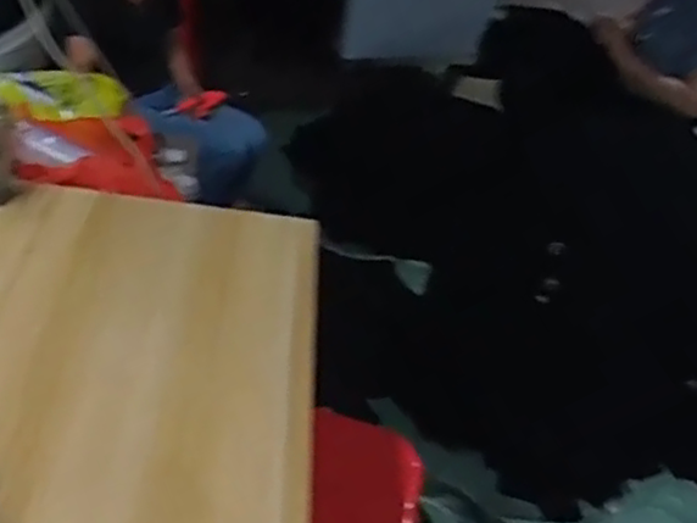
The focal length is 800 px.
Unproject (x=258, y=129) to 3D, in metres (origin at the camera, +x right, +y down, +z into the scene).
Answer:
(-0.239, -0.345, 2.090)

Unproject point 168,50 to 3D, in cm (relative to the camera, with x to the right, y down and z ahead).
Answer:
(-49.7, -58.3, 215.9)

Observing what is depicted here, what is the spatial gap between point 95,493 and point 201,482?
11.1 cm

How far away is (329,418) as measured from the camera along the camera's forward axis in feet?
3.866

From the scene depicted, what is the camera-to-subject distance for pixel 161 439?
859 millimetres

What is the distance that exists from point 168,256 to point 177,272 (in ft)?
0.119

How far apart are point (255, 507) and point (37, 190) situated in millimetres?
617

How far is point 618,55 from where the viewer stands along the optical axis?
2.303 metres

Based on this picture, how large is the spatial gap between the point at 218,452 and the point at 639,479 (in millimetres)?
1370

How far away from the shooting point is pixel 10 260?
1.028m

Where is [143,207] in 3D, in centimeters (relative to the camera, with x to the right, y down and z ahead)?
(-30.9, -8.1, 117.0)

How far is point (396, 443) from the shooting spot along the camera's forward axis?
119.8 centimetres

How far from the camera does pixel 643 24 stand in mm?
2344

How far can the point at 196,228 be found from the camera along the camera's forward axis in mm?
1126

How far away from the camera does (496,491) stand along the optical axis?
186.6 centimetres

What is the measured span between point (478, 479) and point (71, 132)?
1184 mm

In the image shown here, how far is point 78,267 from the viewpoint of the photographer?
104.2 centimetres

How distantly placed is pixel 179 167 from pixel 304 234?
20.73 inches
